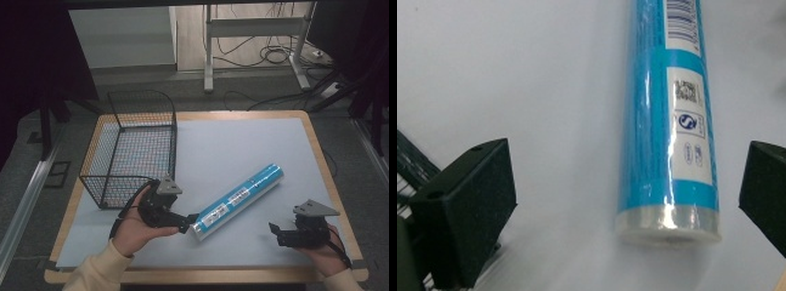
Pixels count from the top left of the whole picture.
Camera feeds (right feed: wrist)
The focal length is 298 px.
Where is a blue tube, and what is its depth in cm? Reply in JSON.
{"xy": [669, 128], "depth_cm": 17.0}
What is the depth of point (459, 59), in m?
0.249
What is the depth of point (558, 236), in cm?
19.7
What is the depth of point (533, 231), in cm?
19.8
